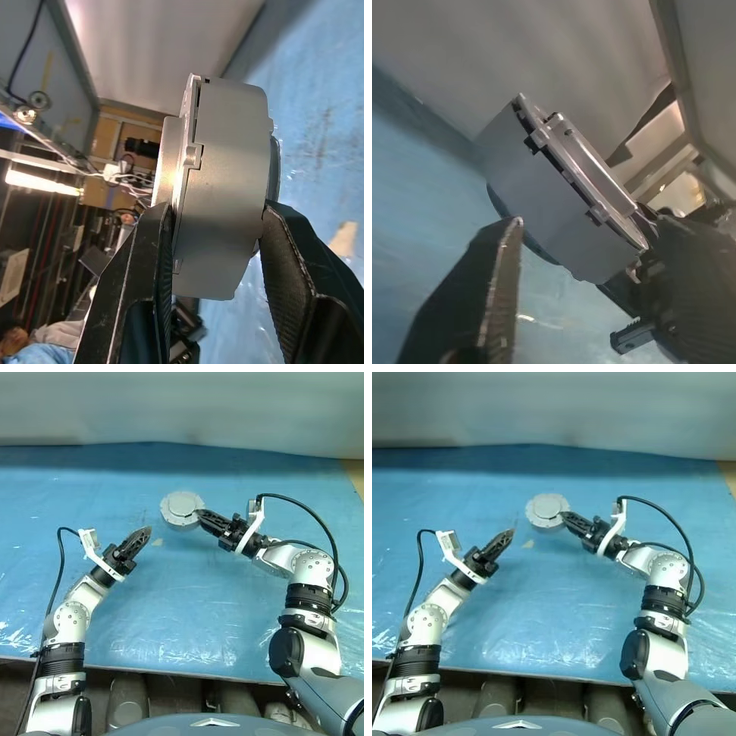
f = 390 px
depth reading for the surface at <586, 277> (millimetres): 161
the surface at <566, 188> depth estimate (millimetres): 146
depth of the surface at <679, 42> (millimetres): 521
